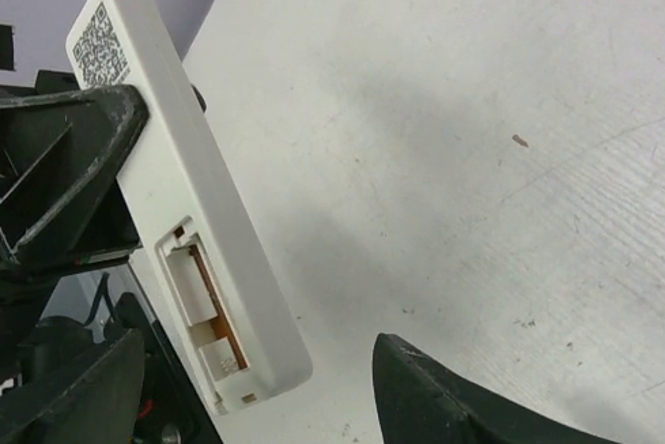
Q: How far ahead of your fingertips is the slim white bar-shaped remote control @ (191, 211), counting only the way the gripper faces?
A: 1.5 inches
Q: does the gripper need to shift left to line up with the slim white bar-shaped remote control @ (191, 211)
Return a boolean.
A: true
